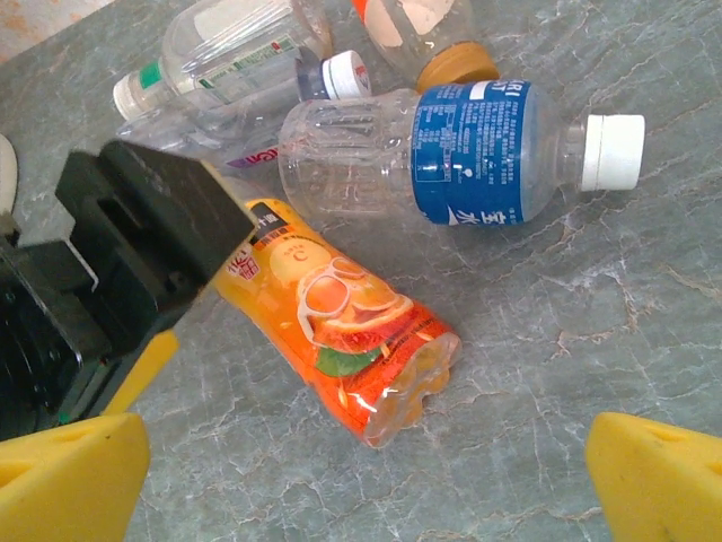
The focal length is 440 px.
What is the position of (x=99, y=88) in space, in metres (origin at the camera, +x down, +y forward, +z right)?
(-0.174, 0.427, -0.260)

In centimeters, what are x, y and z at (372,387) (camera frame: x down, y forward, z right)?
(4.6, 16.9, 0.3)

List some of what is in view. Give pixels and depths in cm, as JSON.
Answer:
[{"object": "white-capped bottle", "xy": [451, 151], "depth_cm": 18.0}]

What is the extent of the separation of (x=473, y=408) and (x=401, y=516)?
0.06 meters

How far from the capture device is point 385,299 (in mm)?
187

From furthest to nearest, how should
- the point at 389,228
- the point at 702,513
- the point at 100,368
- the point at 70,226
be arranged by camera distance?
the point at 70,226
the point at 389,228
the point at 100,368
the point at 702,513

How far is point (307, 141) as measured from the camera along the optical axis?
21.5 cm

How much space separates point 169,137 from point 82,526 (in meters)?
0.26

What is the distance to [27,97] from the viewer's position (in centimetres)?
48.6

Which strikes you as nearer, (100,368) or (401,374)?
(100,368)

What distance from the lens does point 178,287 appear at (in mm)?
135

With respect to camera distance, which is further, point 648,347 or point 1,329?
point 648,347

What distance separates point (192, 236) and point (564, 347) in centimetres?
16.4

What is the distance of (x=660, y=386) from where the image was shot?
18.1cm

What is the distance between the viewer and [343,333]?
0.18 meters

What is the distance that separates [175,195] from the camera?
0.15 meters

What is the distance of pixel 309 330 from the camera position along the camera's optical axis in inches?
7.31

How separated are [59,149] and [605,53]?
0.47m
